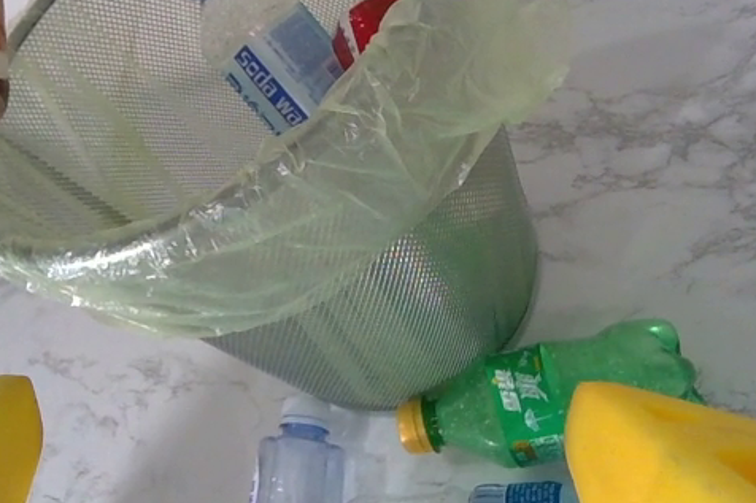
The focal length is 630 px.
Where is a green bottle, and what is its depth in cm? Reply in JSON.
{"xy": [539, 394], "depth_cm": 32.6}
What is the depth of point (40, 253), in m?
0.220
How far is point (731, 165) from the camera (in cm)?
40.4
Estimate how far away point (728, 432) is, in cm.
7.3
